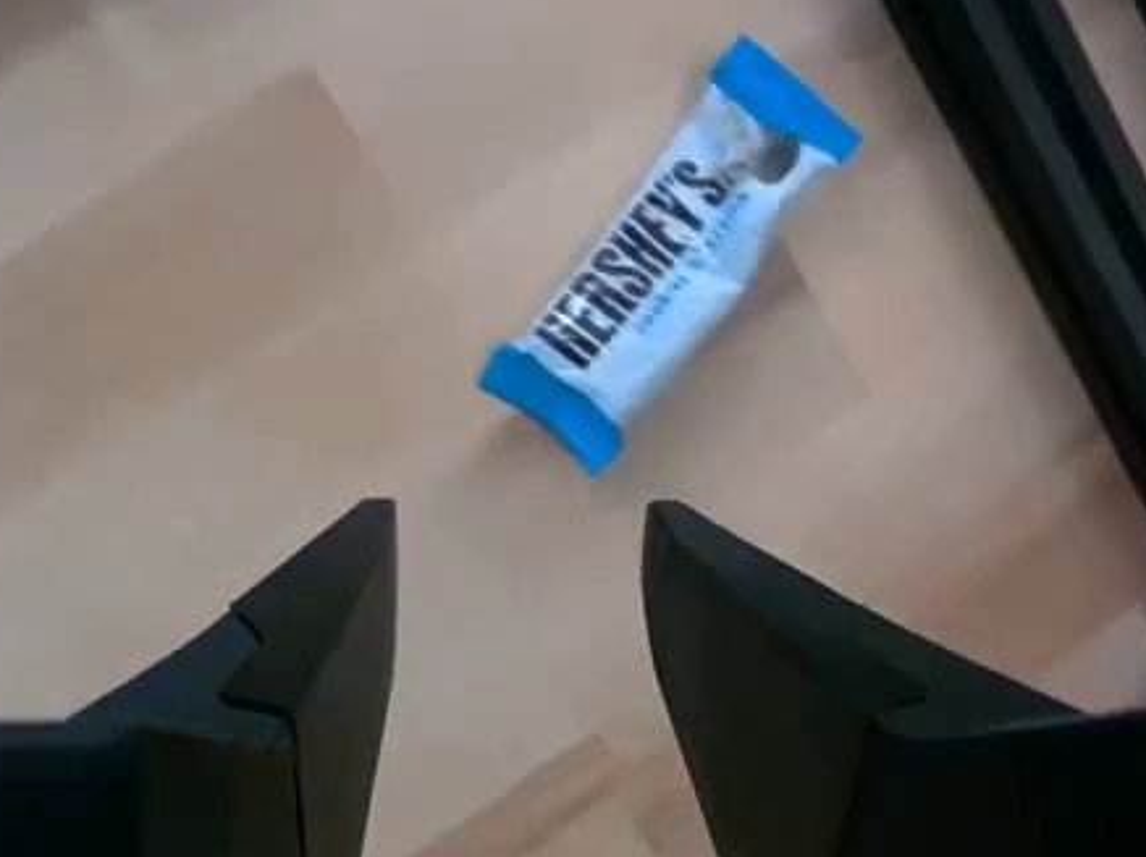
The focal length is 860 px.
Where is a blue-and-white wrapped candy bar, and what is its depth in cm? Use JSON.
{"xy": [667, 250], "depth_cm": 18.2}
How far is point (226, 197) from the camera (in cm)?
18.2
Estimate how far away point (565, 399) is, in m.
0.186
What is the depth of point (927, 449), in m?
0.205
